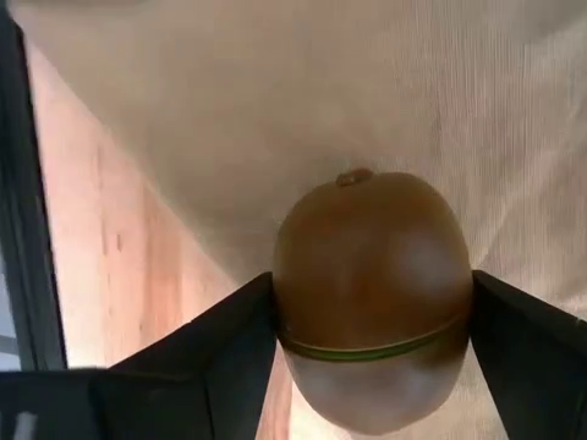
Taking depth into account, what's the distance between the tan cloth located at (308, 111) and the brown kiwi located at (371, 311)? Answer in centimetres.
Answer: 5.6 centimetres
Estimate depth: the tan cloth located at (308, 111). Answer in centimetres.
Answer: 10.7 centimetres
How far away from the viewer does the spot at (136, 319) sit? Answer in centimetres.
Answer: 15.6 centimetres
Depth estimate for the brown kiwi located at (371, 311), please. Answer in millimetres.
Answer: 83 millimetres
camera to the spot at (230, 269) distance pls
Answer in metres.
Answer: 0.138 metres
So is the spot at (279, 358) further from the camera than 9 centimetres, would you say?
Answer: yes
